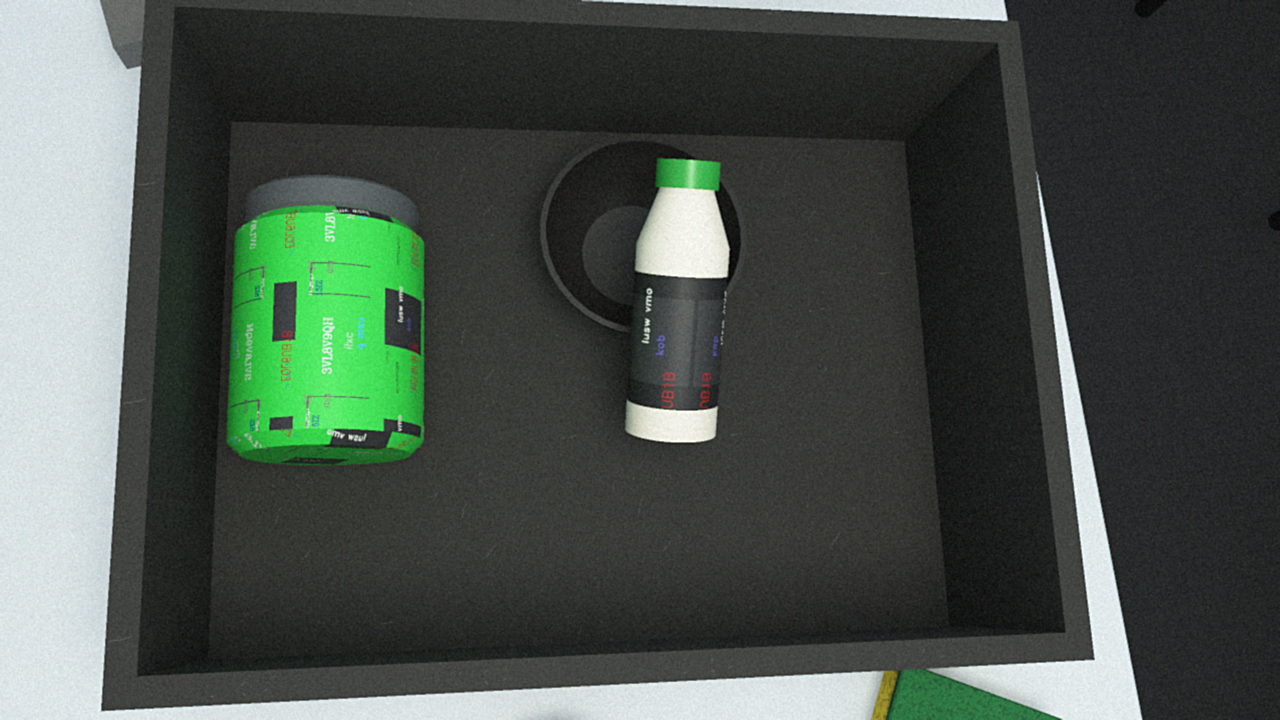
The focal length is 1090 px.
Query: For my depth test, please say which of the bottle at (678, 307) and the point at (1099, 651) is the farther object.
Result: the point at (1099, 651)
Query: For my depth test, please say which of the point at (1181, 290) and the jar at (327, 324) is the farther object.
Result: the point at (1181, 290)
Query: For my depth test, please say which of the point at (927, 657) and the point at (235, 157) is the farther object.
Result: the point at (235, 157)
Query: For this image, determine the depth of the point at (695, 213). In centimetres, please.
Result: 50.2 centimetres
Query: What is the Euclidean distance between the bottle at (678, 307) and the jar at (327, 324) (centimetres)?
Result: 15.7 centimetres
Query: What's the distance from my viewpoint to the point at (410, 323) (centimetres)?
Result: 50.6 centimetres
